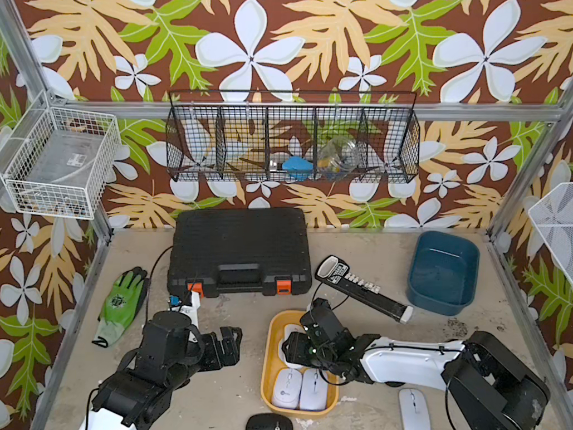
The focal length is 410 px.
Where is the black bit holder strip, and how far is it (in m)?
(332, 269), 1.122 m
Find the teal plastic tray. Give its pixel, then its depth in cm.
(445, 265), 116.7 cm
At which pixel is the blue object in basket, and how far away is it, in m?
(299, 168), 0.957 m
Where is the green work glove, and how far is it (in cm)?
(129, 292), 106.4 cm
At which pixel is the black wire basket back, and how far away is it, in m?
(228, 137), 0.994 m
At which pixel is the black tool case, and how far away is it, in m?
(266, 250), 1.081 m
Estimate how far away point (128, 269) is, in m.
1.114
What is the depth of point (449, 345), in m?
0.561
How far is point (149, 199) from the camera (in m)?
1.183
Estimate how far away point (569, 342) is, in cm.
95.1
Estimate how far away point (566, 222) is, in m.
1.000
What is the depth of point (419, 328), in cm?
102.2
